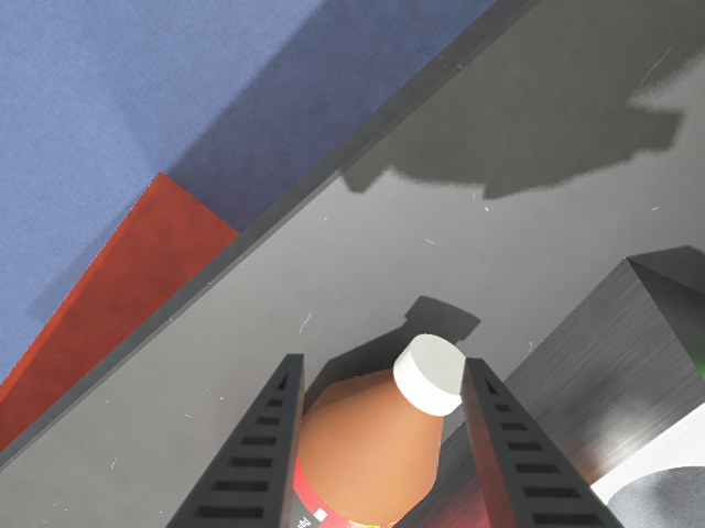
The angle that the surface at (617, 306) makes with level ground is 90 degrees.
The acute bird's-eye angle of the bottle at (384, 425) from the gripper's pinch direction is 64 degrees.
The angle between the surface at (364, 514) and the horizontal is 1 degree.
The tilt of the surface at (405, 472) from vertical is 59 degrees.
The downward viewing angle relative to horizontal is 54 degrees.
